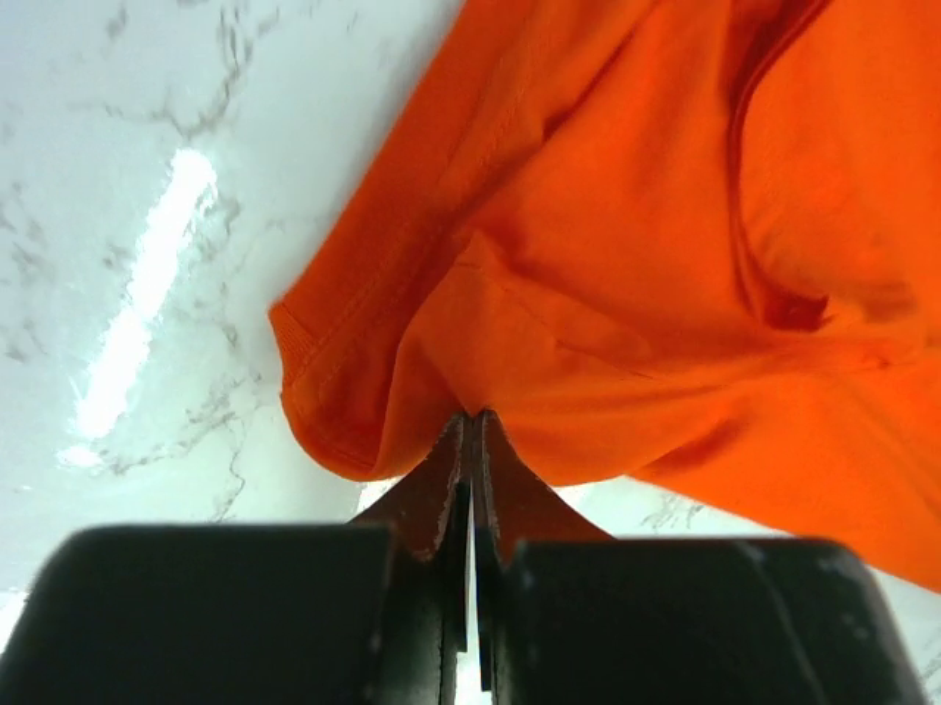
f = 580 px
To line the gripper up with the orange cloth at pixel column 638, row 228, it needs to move 2 in right.
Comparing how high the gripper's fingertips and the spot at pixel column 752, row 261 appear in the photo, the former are lower.
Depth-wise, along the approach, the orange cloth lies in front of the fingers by 3 in.
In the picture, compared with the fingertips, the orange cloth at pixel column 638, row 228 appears higher.
